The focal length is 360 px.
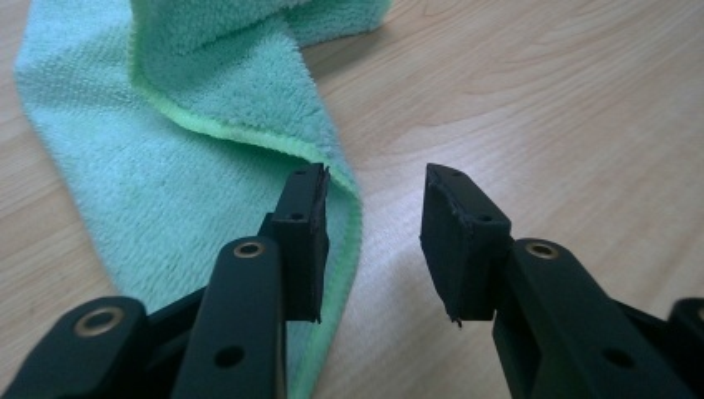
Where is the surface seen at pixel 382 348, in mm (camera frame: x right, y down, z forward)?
(10, 47, 114)

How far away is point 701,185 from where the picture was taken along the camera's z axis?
0.14m

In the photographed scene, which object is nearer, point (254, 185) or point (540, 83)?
point (254, 185)

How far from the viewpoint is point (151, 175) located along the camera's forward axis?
127 mm

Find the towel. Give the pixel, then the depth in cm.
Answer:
[181,125], 13.5 cm

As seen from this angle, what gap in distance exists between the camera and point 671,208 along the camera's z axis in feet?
0.46

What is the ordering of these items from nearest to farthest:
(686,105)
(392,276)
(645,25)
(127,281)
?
(127,281)
(392,276)
(686,105)
(645,25)

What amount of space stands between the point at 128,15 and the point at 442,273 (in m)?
0.19

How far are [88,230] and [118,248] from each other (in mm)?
26

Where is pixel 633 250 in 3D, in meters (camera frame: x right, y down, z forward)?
(0.103, 0.018, 0.130)

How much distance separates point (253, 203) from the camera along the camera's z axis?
12.3 cm

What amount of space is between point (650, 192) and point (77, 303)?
214 millimetres

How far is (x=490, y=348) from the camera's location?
0.11 metres

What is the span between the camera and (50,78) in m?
0.15

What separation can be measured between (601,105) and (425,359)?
0.457ft

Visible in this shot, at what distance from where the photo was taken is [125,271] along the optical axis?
10.5 centimetres

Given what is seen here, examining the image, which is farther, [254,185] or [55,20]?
[55,20]

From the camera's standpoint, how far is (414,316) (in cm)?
11.8
